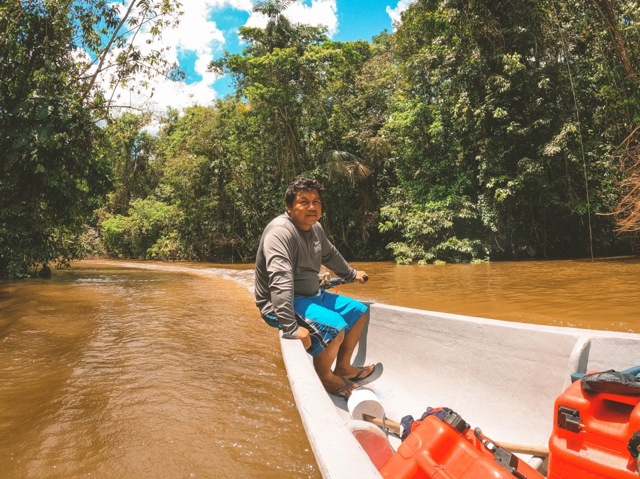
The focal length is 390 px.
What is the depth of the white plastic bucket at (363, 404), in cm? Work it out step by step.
Edge pixels: (347, 405), (382, 405)
Actual size ~ 20.8 cm
Size in the image = 382 - 347 = 35 px
Distance = focal length * actual size / size in the image = 390 * 20.8 / 35 = 231.8 cm
